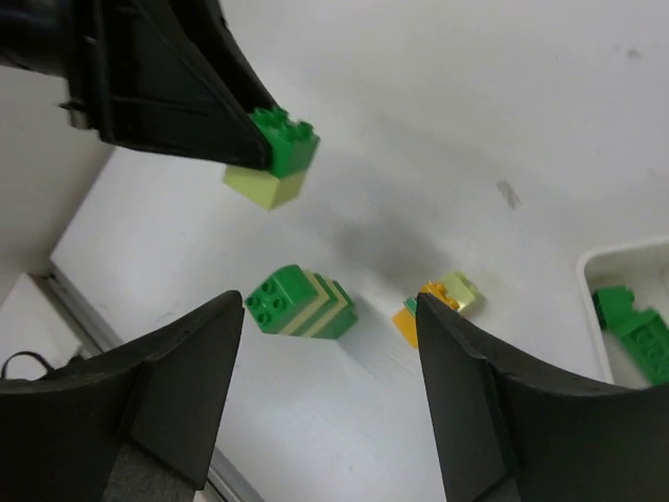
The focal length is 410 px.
Lining my fingers up with the green brick at [286, 292] takes a sideways move of 36 mm to the left.
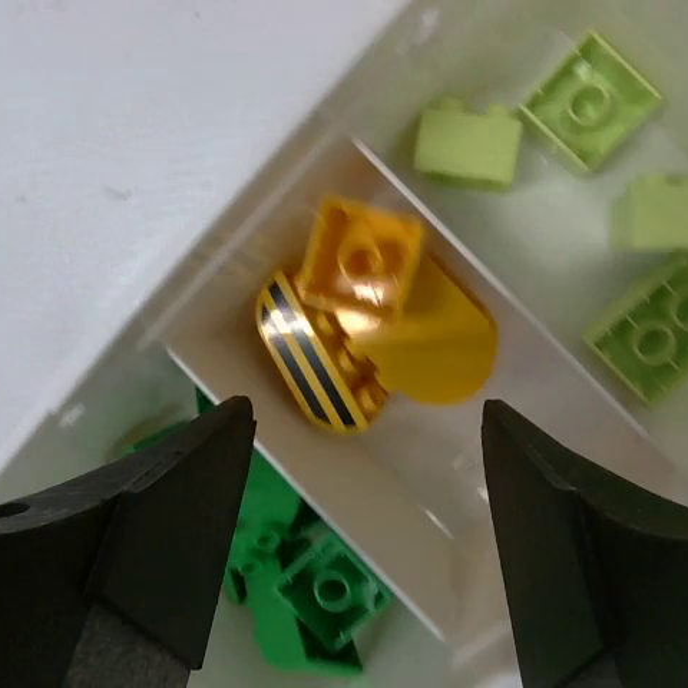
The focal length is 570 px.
Lining my fingers up with the green brick at [467, 149] takes a sideways move of 31 mm to the right.
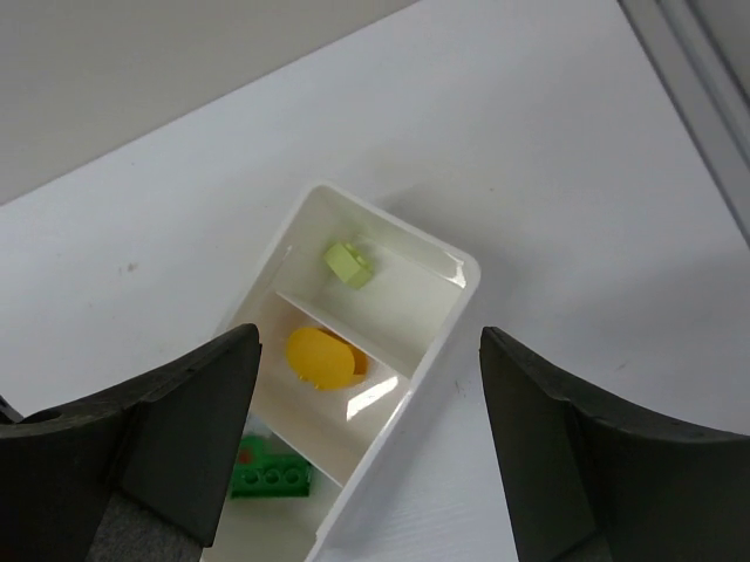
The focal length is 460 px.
Lining my fingers up with the white tray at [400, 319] takes a sideways move of 17 mm to the right.
